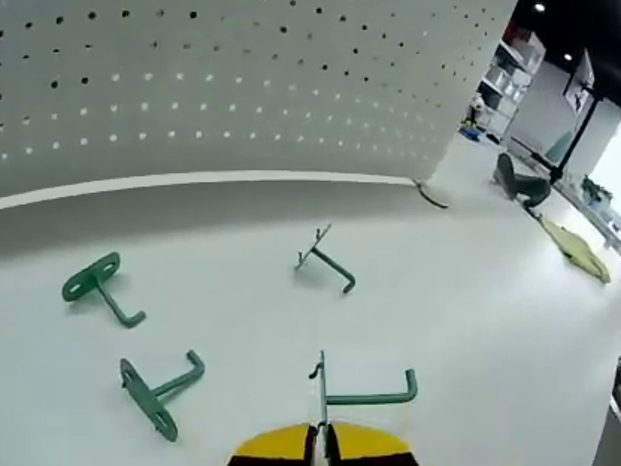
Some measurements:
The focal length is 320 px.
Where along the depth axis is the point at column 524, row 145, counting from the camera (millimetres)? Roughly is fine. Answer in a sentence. It's about 1632 millimetres away.
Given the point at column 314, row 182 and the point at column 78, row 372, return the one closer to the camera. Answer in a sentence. The point at column 78, row 372 is in front.
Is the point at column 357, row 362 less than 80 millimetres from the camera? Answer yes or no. no
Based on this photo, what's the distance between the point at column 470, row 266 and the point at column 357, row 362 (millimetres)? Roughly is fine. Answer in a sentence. My estimate is 211 millimetres.
